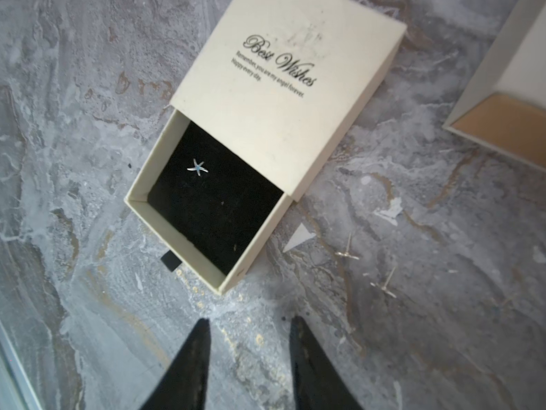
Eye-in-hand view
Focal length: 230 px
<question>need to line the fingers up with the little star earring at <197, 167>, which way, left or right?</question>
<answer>left</answer>
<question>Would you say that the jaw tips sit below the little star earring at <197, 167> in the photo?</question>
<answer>yes</answer>
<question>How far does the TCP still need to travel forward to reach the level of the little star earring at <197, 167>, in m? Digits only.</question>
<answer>0.071</answer>
